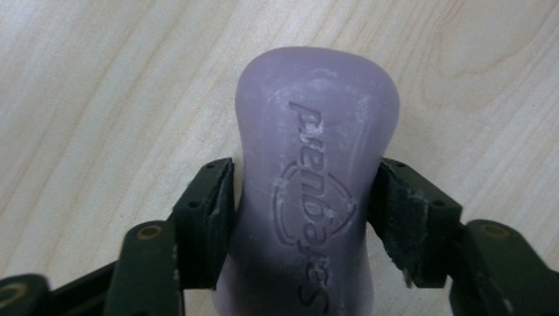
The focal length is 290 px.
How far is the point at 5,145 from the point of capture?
11.5 centimetres

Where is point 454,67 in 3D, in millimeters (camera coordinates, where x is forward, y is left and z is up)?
(111, -68, 36)

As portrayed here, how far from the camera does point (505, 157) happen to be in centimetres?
11.2

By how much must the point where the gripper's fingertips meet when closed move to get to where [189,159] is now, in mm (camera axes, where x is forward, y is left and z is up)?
(0, 46, 7)

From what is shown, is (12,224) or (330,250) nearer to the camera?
(330,250)

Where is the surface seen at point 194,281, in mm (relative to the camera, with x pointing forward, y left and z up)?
(70, 21, -30)

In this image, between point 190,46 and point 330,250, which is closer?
point 330,250

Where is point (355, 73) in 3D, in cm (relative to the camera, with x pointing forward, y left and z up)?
(7.5, -2.0, 2.2)

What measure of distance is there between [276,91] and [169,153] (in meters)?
0.061

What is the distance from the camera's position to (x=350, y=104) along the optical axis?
0.239 feet

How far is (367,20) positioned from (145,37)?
8.8 cm

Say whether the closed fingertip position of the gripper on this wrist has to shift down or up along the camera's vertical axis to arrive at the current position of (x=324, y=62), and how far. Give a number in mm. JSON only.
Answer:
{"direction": "up", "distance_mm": 33}

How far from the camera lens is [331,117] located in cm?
7.3

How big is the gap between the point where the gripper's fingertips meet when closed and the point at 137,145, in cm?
6.8

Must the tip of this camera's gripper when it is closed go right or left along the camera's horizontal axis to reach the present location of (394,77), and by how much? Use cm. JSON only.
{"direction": "right", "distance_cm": 3.6}

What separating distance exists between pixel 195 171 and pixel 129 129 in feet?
0.103

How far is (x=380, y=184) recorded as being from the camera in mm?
87

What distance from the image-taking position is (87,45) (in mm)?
114

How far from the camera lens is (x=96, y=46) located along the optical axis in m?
0.114

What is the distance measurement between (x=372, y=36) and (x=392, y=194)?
0.217 ft

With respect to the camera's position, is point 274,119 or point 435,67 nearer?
point 274,119

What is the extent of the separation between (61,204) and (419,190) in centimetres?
13.1

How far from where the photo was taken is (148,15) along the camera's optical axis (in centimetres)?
11.3

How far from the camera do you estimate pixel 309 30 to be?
11.2 centimetres

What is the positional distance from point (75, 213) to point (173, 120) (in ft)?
0.180
